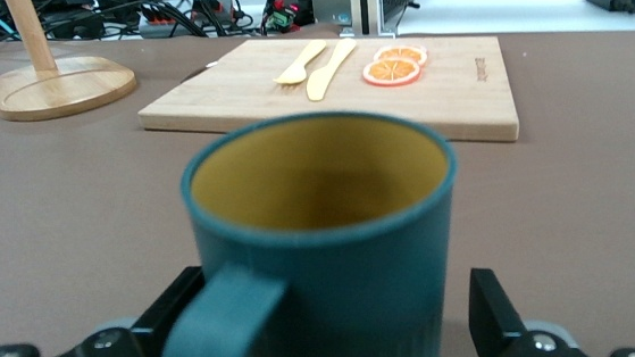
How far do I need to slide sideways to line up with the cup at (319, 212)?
0.7cm to the left
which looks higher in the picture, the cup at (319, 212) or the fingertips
the cup at (319, 212)
